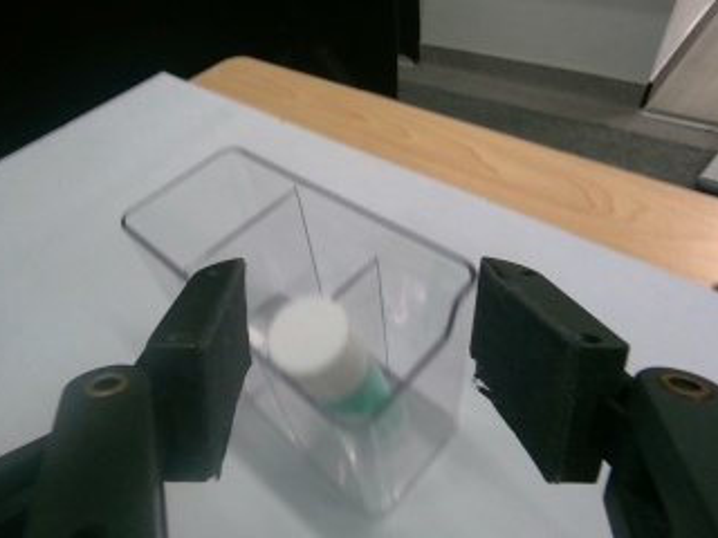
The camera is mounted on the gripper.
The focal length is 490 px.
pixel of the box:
(180, 187)
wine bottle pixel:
Not in frame.
